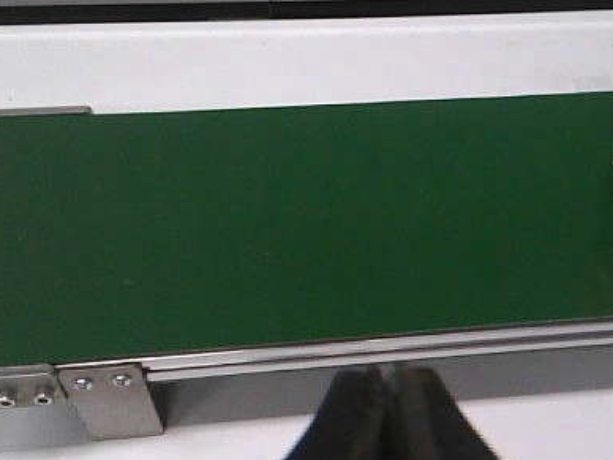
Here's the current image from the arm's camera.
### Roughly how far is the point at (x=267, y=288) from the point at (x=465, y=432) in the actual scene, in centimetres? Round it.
26 cm.

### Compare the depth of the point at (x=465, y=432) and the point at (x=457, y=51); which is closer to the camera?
The point at (x=465, y=432).

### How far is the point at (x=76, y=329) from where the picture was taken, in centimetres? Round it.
34 cm.

